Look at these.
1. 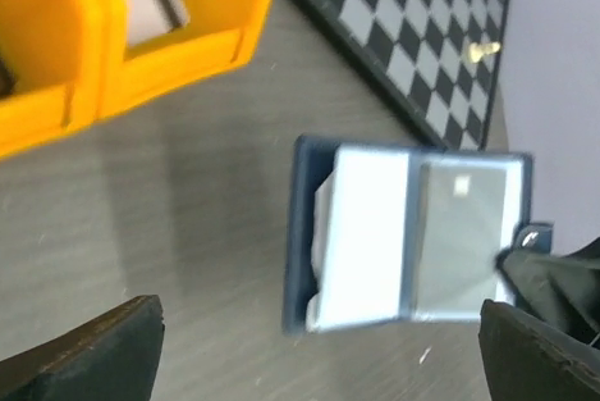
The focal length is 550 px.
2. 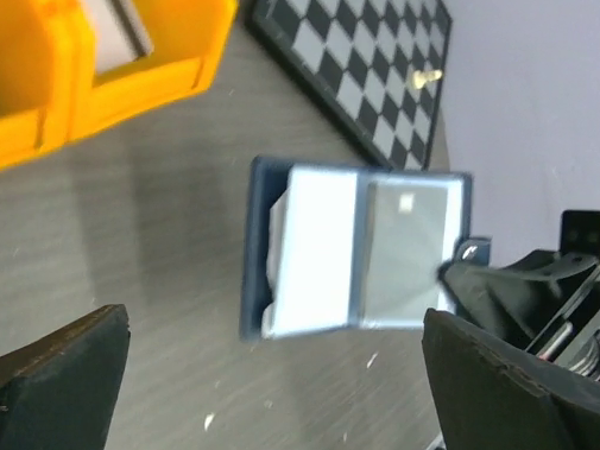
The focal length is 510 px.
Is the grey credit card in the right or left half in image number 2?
right

